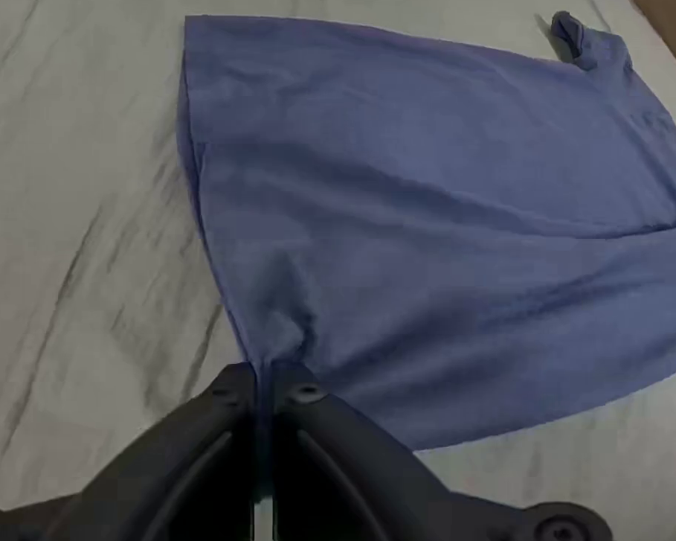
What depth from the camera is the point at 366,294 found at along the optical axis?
244mm

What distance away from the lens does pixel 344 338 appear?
0.759ft

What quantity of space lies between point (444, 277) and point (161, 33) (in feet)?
0.908

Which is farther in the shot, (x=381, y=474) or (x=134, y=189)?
(x=134, y=189)

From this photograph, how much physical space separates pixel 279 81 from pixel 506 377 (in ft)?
0.831

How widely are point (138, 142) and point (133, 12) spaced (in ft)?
0.465

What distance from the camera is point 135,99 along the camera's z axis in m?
0.245

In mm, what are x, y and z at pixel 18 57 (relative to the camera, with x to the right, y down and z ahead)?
(-238, -154, 226)

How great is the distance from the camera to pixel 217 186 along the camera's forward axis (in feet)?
0.785

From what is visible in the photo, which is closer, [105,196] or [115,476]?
[115,476]

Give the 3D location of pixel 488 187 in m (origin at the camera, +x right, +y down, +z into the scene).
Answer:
(0.116, -0.058, 0.307)

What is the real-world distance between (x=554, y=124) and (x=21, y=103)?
18.02 inches

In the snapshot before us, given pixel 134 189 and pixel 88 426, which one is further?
pixel 134 189

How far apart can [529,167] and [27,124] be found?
386 millimetres

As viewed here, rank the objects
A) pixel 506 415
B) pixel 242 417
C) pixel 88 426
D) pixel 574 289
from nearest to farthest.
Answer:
pixel 242 417 → pixel 88 426 → pixel 506 415 → pixel 574 289

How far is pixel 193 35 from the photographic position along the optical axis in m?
0.278

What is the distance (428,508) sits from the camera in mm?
63

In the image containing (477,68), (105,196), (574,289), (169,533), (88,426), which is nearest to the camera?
(169,533)

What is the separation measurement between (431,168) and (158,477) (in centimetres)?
27.2

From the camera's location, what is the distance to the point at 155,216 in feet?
0.735

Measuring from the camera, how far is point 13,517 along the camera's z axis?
0.049 metres

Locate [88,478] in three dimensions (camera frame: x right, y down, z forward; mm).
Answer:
(-114, 108, 168)

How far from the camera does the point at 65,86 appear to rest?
23.1cm
